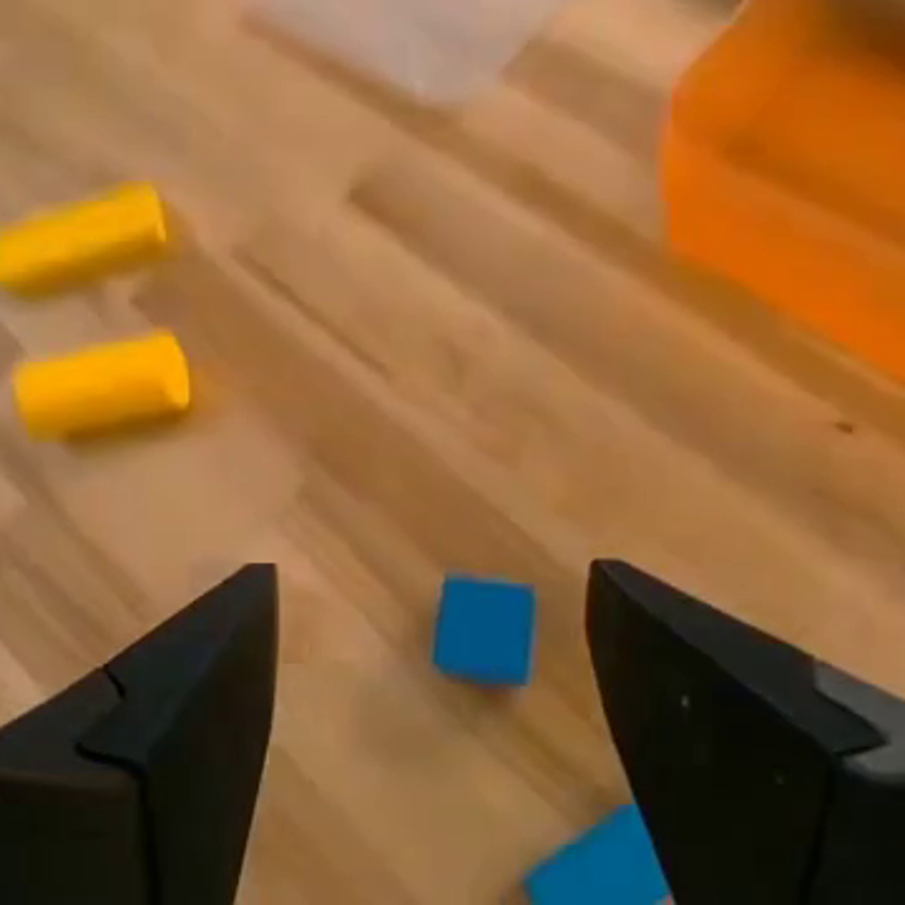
To get to the yellow bar block at pixel (116, 385), does the blue block at pixel (597, 866) need to travel up or down in the frame? Answer: up
Where is the yellow bar block at pixel (116, 385) relative to the small blue cube at pixel (486, 607) in the image, left or right? Answer: left
Which way across the photo must the blue block at pixel (597, 866) be dragged so that it reaches the yellow bar block at pixel (116, 385)? Answer right or left. Answer: left
Is the yellow bar block at pixel (116, 385) less than 7 centimeters wide from edge to edge? (Y/N) Answer: Y
Is a finger opening of 1 centimeter too small for the small blue cube at pixel (486, 607)? (Y/N) Answer: Y
